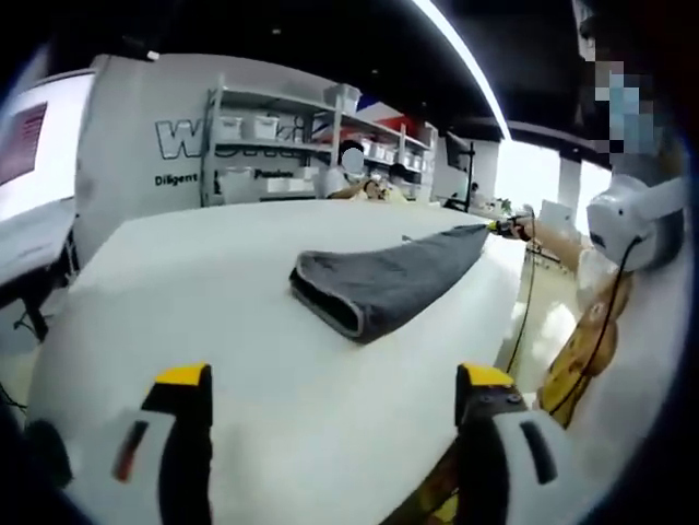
Say the depth of pixel (493, 150).
Pixel (493, 150) sits about 4494 millimetres away.
What's the camera depth reading for pixel (217, 88)?
Roughly 1438 millimetres from the viewpoint.
between pixel (197, 368) and pixel (342, 360) which is further from camera
Pixel (342, 360) is farther.
